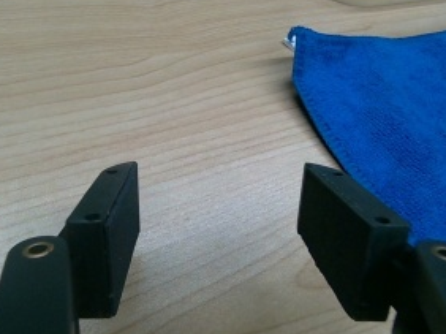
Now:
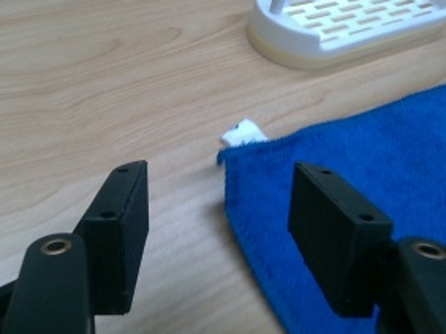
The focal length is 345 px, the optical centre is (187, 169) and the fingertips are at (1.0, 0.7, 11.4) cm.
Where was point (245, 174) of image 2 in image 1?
[308, 57]
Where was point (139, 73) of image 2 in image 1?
out of view
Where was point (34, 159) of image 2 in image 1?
[127, 35]
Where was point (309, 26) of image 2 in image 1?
out of view
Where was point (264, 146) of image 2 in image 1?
[324, 38]
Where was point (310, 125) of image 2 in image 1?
[361, 36]
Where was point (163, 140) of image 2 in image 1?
[234, 36]
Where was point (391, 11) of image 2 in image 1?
out of view
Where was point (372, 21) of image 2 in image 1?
out of view
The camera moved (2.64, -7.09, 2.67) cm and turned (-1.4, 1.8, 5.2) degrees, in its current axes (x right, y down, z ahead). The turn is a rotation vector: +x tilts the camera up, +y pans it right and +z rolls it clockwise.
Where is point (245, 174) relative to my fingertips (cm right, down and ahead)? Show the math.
Same point in image 1: (308, 57)
Lens distortion: small
Corrected for the turn = (308, 57) rotated by (1.4, -1.8, -5.2) degrees = (286, 39)
Disparity in y = 39 − 174 = -135 px
Pixels from centre = 39 − 169 = -130 px
Depth = (focal length × move down − pixels from centre × move ahead) / disparity = (345 × (-7.09) − (-130) × 2.67) / (-135) = (-2446.05 − (-347.1)) / (-135) = -2098.95 / (-135) = 15.5 cm
Right of the camera = (x − centre x) × depth / focal length = (245 − 187) × 15.5 / 345 = 2.6 cm
Down from the camera = (y − centre y) × depth / focal length = (174 − 169) × 15.5 / 345 = 0.2 cm
Offset = (right, down, depth) − fingertips = (2.6, 0.2, 15.5) − (1.0, 0.7, 11.4) = (1.6, -0.5, 4.1) cm
Between the fingers? no
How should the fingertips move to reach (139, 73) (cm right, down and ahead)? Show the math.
Same point in image 1: out of view, so can't triangulate
Depth by eye ≈ 20.4 cm
Right of the camera = (x − centre x) × depth / focal length = (139 − 187) × 20.4 / 345 = -2.8 cm
Down from the camera = (y − centre y) × depth / focal length = (73 − 169) × 20.4 / 345 = -5.7 cm
Offset = (right, down, depth) − fingertips = (-2.8, -5.7, 20.4) − (1.0, 0.7, 11.4) = (-3.8, -6.4, 9.0) cm
Between the fingers? no
